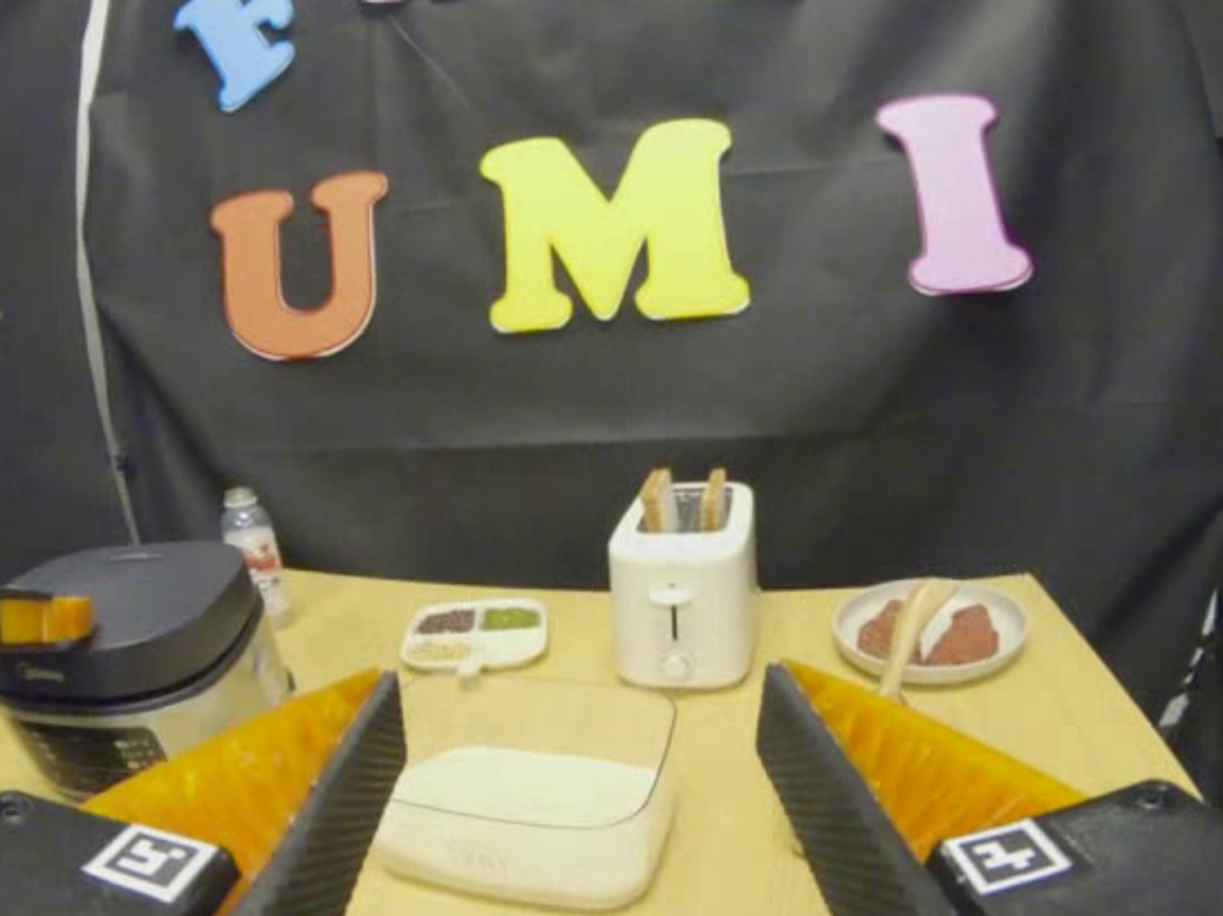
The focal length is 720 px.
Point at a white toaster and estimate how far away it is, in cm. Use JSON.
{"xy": [682, 572], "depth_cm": 60.1}
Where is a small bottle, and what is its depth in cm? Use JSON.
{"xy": [245, 522], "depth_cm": 78.6}
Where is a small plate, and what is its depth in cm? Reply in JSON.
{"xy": [872, 601], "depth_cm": 72.3}
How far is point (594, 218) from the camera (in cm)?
96.7
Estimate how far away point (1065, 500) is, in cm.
81.1
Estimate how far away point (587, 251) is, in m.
0.97
